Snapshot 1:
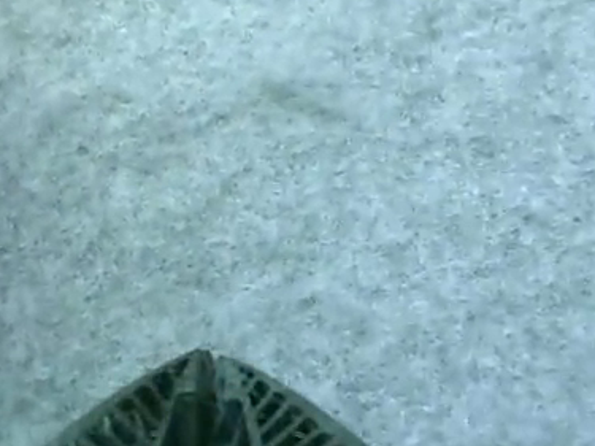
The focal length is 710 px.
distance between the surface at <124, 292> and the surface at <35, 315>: 0.022 meters.
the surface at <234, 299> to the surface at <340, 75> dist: 0.072 meters.
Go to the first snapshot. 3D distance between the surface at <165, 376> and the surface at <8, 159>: 0.101 meters.
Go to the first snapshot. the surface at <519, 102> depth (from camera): 0.199 meters.
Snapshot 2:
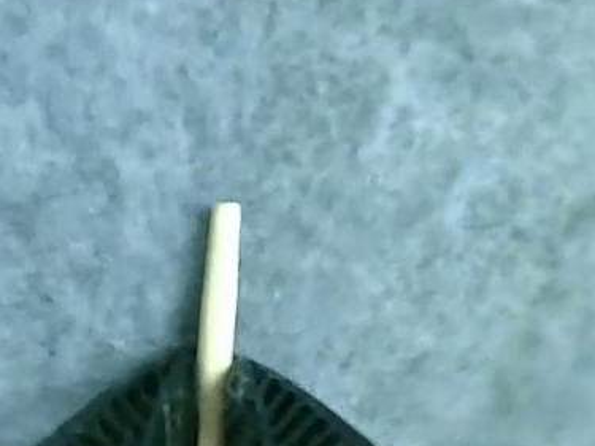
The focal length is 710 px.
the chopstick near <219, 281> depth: 0.114 meters.
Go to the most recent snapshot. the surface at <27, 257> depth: 0.112 meters.
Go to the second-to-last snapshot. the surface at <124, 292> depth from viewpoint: 0.175 meters.
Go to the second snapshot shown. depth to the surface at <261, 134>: 0.115 meters.
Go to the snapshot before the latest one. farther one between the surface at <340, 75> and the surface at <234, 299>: The surface at <340, 75>.
